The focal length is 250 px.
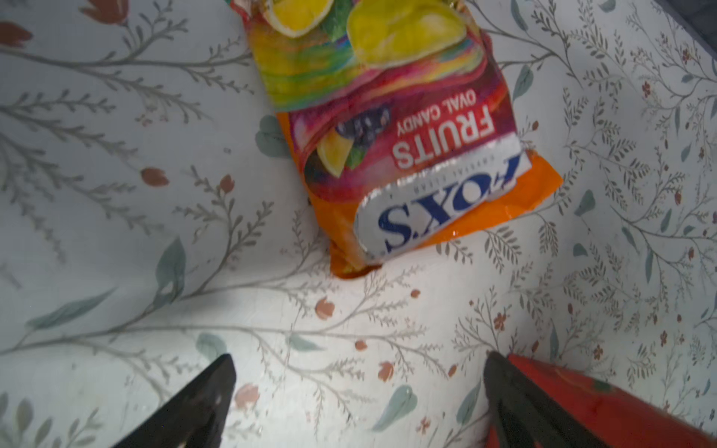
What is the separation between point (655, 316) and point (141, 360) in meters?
0.455

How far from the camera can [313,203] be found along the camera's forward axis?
0.119 m

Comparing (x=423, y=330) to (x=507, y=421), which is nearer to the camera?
(x=507, y=421)

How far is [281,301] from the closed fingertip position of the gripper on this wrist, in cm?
5.4

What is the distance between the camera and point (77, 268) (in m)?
0.099

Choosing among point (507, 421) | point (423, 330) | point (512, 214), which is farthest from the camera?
point (423, 330)

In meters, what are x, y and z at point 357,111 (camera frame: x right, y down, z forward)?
(-0.001, -0.045, 0.108)

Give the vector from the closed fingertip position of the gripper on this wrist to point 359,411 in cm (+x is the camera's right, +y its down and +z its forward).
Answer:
(0.1, 5.2, 5.4)

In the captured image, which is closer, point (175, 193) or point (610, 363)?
point (175, 193)

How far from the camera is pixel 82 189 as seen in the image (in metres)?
0.099

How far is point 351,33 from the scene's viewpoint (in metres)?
0.104

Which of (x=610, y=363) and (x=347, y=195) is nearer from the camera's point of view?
(x=347, y=195)

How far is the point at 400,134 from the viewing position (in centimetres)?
10.8

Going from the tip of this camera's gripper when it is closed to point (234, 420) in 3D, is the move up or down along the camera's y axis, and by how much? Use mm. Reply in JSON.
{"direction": "down", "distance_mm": 39}

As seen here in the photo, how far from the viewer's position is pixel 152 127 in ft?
0.349

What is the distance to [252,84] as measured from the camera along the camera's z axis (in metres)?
0.121

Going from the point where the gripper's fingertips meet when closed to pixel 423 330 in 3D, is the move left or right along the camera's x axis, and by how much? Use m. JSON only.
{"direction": "right", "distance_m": 0.043}

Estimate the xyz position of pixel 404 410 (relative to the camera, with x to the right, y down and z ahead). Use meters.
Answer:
(0.029, 0.110, 0.159)

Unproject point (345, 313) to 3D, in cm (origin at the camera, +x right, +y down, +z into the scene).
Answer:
(-0.8, 4.7, 14.2)

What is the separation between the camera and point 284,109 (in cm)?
11.0

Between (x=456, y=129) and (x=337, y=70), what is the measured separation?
5.6cm

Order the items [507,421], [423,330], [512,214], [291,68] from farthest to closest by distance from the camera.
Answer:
[423,330]
[512,214]
[291,68]
[507,421]

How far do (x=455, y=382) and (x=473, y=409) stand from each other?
2.9cm

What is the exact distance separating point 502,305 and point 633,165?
8.17 inches

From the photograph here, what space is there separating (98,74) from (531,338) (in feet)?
0.982

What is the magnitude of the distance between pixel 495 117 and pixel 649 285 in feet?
1.040

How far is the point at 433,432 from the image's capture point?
169mm
